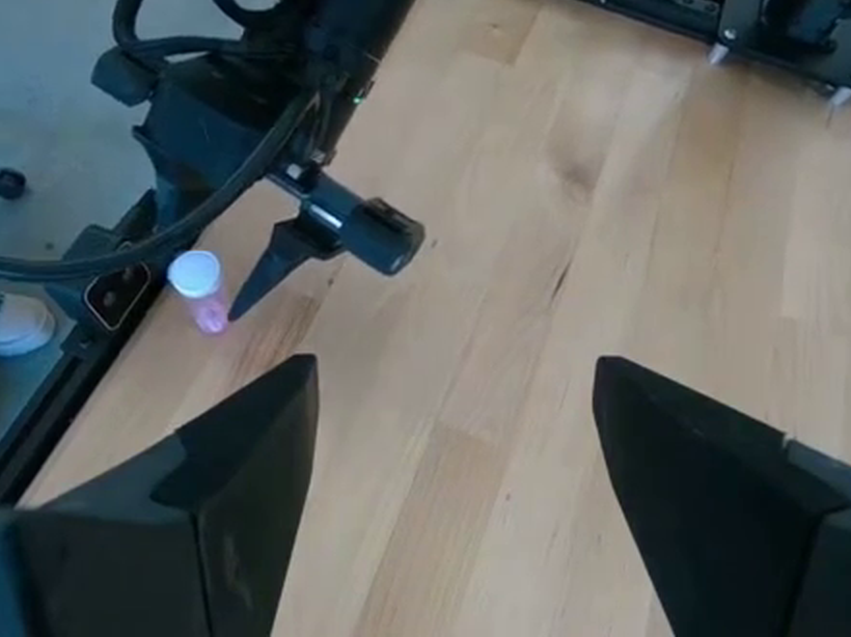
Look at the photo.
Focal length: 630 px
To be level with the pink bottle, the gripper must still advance 225 millimetres.
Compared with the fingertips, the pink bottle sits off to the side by 121 millimetres to the left.
